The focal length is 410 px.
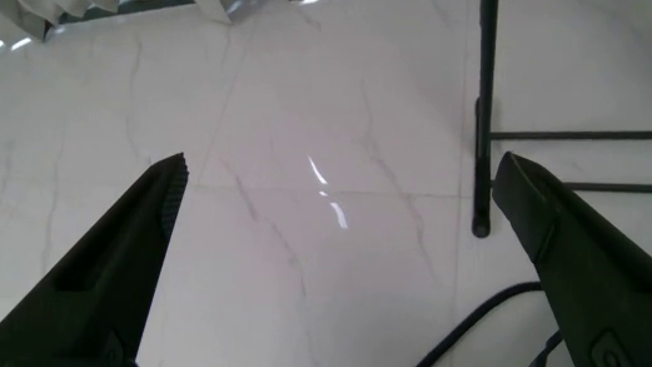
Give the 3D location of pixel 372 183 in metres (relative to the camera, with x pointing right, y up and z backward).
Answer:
(0.126, 0.000, -1.143)

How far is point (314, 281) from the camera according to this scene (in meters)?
1.064

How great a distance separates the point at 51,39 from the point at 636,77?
7.814 ft

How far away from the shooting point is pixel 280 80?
141.2 cm

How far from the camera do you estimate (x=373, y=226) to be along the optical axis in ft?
3.558

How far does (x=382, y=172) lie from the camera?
1149mm

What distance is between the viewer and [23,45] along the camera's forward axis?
2007mm

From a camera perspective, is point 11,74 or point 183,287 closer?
point 183,287

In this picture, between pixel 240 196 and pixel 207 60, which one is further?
pixel 207 60

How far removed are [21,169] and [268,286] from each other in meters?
1.222

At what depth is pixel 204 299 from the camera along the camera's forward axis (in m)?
1.120

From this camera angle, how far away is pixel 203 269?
3.816ft

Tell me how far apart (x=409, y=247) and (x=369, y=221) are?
12.6 cm

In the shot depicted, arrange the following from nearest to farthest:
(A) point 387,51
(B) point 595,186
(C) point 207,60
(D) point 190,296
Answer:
(B) point 595,186, (D) point 190,296, (A) point 387,51, (C) point 207,60

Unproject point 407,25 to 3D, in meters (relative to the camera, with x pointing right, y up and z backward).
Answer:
(0.270, 0.527, -1.367)

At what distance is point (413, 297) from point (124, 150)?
3.729 ft

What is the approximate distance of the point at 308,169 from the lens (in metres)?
1.220

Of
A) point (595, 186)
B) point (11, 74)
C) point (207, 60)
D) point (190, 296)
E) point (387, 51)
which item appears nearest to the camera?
point (595, 186)

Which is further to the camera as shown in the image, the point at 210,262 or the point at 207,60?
the point at 207,60

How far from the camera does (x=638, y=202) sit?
939 mm

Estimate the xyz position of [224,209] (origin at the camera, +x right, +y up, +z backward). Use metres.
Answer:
(-0.310, -0.080, -1.236)

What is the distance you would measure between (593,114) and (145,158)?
136.2cm

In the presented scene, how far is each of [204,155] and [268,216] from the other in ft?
1.146
